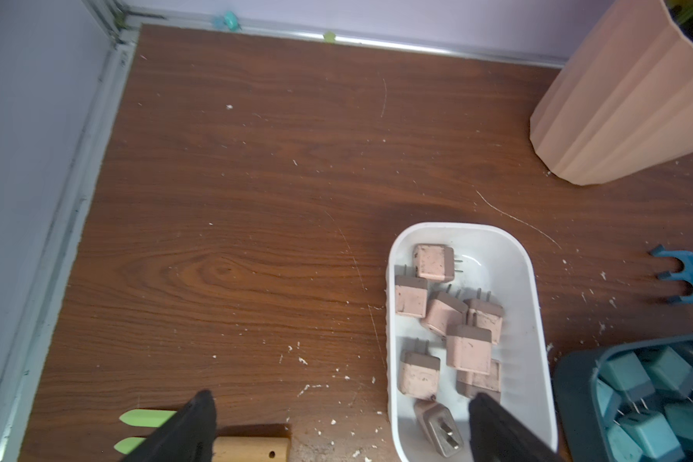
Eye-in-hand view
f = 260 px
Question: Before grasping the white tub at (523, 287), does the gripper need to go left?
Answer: no

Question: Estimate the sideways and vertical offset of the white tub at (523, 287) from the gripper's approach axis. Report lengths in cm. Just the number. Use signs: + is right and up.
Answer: 21.0, -8.6

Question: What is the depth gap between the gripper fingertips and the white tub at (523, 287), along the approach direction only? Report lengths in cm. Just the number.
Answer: 18.0

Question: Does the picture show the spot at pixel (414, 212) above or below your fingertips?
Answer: above

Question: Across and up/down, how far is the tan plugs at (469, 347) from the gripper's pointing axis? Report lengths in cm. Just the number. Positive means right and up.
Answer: 14.0, -13.1

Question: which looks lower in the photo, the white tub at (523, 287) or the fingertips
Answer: the fingertips

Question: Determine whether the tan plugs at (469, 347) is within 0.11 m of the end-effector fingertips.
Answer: no

